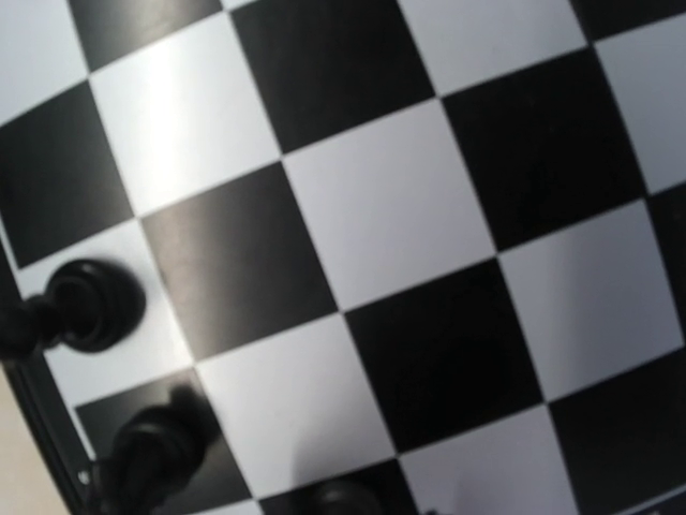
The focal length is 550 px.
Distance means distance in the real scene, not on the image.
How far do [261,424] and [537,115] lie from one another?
8.1 centimetres

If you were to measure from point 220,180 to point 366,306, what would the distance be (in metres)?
0.04

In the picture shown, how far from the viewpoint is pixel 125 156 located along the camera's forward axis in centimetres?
10.4

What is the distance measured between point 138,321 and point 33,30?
0.219 feet

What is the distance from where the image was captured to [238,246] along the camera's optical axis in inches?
4.10

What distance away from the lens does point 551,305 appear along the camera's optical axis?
10.1 centimetres

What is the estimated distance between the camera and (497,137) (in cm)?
9.9

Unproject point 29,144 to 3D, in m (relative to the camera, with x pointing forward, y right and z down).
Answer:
(0.106, -0.066, -0.024)

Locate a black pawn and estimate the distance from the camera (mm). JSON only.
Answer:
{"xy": [91, 306], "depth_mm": 98}

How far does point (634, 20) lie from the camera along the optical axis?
3.73 inches

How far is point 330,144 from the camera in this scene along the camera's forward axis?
10.1 cm

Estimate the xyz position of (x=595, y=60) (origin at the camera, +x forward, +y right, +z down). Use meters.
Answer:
(0.096, 0.050, -0.038)

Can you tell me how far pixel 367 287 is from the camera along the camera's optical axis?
103 millimetres

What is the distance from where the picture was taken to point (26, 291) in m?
0.11
